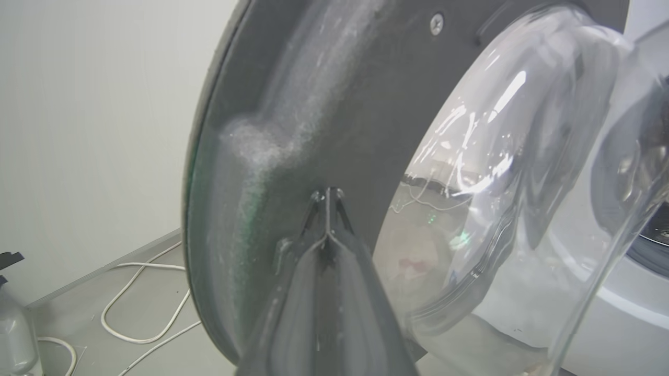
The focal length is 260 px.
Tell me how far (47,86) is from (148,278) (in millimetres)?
554

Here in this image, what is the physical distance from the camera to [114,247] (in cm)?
74.1

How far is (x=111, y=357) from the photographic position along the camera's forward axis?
0.557 m

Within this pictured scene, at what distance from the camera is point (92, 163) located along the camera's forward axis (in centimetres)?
61.4

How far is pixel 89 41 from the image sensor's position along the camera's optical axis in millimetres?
508

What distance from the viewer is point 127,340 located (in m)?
0.595

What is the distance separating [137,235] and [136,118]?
1.214 feet

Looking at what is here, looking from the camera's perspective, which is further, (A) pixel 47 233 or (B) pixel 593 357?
(A) pixel 47 233

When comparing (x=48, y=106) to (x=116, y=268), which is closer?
(x=48, y=106)

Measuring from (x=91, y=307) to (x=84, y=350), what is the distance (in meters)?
0.135

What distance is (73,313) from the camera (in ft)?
2.127

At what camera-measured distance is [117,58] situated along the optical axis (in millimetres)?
555

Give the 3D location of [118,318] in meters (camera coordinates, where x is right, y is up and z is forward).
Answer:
(-0.558, -0.359, 0.644)

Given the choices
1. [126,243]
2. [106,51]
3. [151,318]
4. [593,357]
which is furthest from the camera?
[126,243]

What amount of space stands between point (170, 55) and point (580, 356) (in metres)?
1.120

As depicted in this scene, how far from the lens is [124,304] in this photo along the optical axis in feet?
2.223

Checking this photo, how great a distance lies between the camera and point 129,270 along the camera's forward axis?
2.546ft

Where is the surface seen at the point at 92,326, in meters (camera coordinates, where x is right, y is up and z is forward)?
(-0.613, -0.372, 0.620)

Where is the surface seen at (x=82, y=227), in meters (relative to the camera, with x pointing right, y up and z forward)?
(-0.669, -0.124, 0.661)

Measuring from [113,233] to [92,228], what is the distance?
5.3cm

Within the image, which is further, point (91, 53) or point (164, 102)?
point (164, 102)

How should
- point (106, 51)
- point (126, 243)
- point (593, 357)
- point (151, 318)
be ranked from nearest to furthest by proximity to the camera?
point (593, 357), point (106, 51), point (151, 318), point (126, 243)

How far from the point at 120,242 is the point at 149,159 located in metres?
0.280
